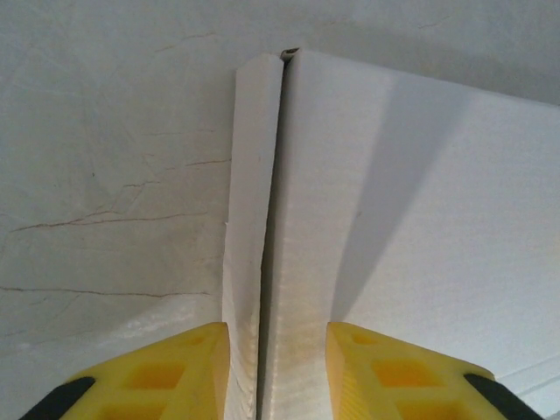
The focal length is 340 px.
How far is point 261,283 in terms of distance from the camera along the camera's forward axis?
0.304ft

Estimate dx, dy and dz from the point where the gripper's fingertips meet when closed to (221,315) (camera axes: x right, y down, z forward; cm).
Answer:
(-1.9, 0.0, 2.3)

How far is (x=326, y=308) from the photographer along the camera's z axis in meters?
0.098

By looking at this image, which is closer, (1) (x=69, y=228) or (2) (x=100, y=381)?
(2) (x=100, y=381)

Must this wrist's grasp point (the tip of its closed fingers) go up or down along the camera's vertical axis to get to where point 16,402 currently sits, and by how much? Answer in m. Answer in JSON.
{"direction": "down", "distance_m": 0.018}

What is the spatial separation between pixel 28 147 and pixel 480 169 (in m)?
0.129

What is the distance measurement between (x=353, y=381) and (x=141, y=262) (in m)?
0.067

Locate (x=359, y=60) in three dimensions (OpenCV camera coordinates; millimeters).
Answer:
(29, -51, 116)

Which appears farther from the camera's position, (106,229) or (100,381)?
(106,229)

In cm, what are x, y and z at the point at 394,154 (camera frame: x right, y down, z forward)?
(3.2, -1.5, 9.3)

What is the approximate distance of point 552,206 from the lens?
0.138m

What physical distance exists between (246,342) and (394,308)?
49 mm

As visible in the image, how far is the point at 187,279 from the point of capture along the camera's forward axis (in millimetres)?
108

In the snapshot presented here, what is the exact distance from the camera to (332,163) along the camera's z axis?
86 mm

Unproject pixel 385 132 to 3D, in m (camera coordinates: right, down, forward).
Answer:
(0.029, -0.021, 0.090)

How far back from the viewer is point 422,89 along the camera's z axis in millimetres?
93

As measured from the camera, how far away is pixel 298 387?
0.102 metres

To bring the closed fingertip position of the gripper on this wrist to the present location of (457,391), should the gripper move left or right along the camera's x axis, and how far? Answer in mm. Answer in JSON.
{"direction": "right", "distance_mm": 30}

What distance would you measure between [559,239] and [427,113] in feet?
0.348

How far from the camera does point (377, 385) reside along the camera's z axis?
61 millimetres

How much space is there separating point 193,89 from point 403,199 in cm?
6.7

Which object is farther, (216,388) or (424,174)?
(424,174)

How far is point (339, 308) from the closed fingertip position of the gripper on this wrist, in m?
0.020

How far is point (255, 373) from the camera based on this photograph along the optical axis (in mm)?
98

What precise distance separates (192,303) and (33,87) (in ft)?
0.238
